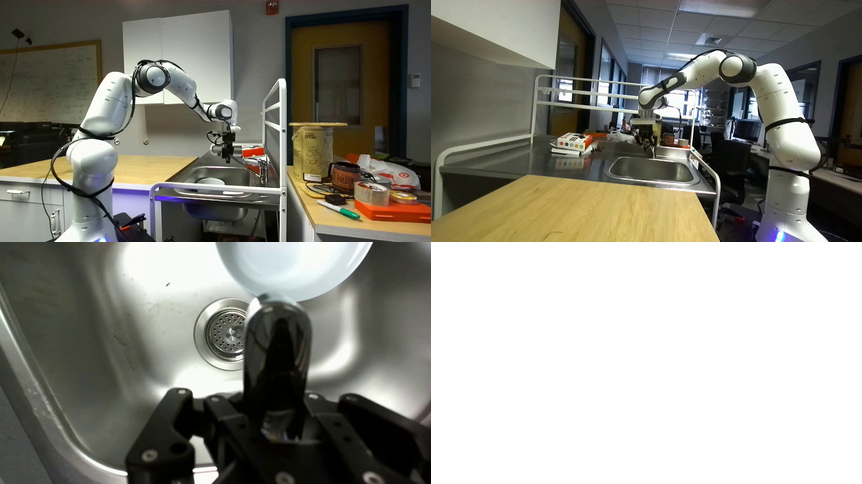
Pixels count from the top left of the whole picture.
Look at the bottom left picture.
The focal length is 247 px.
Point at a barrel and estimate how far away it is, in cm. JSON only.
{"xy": [277, 336], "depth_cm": 11.5}
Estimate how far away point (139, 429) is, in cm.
37.8
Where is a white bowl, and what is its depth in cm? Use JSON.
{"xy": [296, 272], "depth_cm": 33.8}
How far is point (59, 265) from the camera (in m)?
0.325
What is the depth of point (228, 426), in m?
0.098
